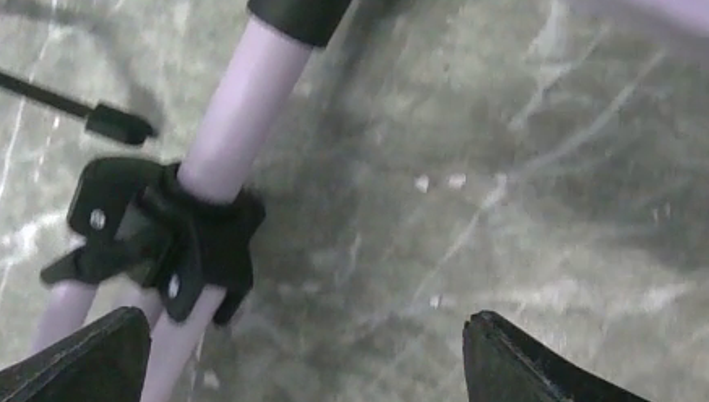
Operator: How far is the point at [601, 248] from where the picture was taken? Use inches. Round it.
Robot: Close to 7 inches.
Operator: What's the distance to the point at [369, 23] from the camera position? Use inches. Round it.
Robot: The depth is 8 inches.
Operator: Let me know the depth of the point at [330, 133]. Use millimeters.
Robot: It's 223 millimeters away.
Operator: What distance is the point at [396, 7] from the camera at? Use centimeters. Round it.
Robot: The point at [396, 7] sits about 20 centimeters away.
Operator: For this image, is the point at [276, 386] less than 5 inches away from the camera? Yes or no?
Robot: No.
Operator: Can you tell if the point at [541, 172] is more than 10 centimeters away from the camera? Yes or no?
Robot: Yes.
